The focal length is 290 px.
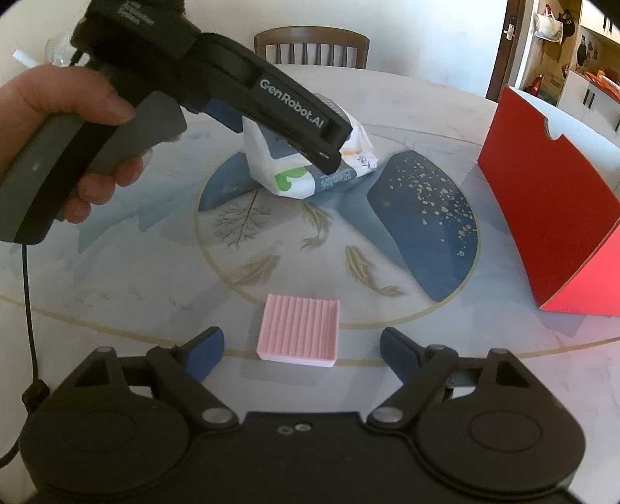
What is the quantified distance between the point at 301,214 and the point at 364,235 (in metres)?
0.051

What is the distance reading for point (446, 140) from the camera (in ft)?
1.041

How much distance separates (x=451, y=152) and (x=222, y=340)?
1.067 ft

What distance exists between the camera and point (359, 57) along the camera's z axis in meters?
0.913

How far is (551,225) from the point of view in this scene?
0.160 meters

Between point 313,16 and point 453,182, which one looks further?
point 313,16

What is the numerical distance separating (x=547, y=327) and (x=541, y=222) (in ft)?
0.275

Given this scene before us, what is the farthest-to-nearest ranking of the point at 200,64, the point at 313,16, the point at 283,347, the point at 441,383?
1. the point at 313,16
2. the point at 283,347
3. the point at 200,64
4. the point at 441,383

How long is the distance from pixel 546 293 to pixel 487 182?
6.12 inches

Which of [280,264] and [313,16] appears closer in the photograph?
[280,264]

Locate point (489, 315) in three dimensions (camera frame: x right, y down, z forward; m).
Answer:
(0.129, 0.035, 0.170)

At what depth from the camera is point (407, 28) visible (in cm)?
81.6

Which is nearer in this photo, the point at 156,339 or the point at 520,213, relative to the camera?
the point at 156,339

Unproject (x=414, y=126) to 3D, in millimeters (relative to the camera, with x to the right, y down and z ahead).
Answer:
(146, -184, 333)

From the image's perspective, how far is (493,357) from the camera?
7.7 centimetres

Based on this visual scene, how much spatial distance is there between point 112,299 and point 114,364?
133 millimetres

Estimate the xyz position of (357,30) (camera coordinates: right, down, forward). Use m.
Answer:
(0.214, -0.945, 0.861)

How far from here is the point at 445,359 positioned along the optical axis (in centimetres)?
8.2

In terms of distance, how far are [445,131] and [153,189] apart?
372 millimetres

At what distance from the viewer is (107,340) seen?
0.511 ft

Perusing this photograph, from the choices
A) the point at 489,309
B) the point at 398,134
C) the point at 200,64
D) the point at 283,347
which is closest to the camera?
the point at 200,64

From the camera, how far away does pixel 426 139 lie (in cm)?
31.4

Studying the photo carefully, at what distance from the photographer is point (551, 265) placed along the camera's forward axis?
6.22 inches
